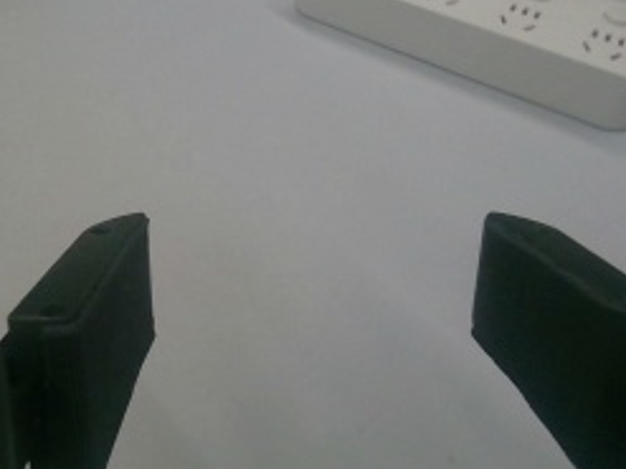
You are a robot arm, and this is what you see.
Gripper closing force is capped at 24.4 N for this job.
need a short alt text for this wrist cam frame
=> Open gripper over a pale surface
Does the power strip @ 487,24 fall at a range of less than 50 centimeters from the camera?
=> Yes
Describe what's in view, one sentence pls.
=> Two dark gripper jaws sit open over a plain pale surface, with part of a white power strip at the top right.
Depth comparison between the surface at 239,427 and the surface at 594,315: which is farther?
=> The surface at 239,427
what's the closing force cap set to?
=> 24.4 N
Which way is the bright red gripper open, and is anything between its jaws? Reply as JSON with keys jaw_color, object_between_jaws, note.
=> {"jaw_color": "black", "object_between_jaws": false, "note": "The jaws are black, not red; they are spread left and right with only bare surface between them."}
